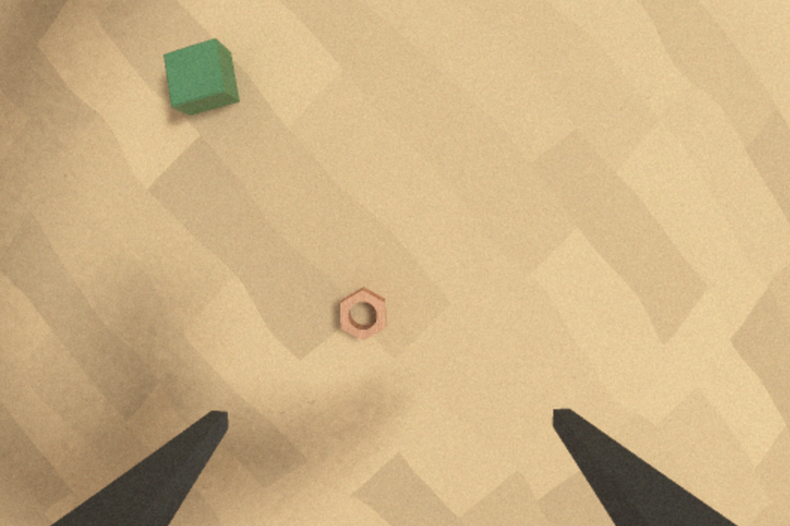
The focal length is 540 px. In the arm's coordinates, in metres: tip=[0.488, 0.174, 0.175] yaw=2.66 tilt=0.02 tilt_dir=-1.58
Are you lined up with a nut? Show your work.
Nut: at (356, 327)
Where the gripper would land: (391, 330)
Offset right in the picture ≈ -0.015 m
Offset up in the picture ≈ 0.003 m
Picture right, in the arm's axes = (cos(yaw), sin(yaw)) = (cos(2.66), sin(2.66)) = (-0.886, 0.463)
Picture up, in the arm's axes = (-sin(yaw), cos(yaw)) = (-0.463, -0.886)
Move = offset right × picture right + offset up × picture up = -0.015 × (-0.886, 0.463) + 0.003 × (-0.463, -0.886) = (0.012, -0.010) m
Target = tip + move = (0.488, 0.174) + (0.012, -0.010) = (0.500, 0.164) m
Distance to move = √(0.012² + (-0.010)²) = 0.016 m
Lined up (within 0.02 m)? 0.016 < 0.02, so yes
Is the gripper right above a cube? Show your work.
Cube: at (201, 77)
Where the gripper would land: (391, 330)
Offset right in the picture ≈ -0.078 m
Offset up in the picture ≈ 0.110 m
Picture right, in the arm's axes = (cos(yaw), sin(yaw)) = (cos(2.66), sin(2.66)) = (-0.886, 0.463)
Picture up, in the arm's axes = (-sin(yaw), cos(yaw)) = (-0.463, -0.886)
Move = offset right × picture right + offset up × picture up = -0.078 × (-0.886, 0.463) + 0.110 × (-0.463, -0.886) = (0.018, -0.134) m
Target = tip + move = (0.488, 0.174) + (0.018, -0.134) = (0.506, 0.040) m
Distance to move = √(0.018² + (-0.134)²) = 0.135 m
Lined up (within 0.02 m)? 0.135 ≥ 0.02, so no
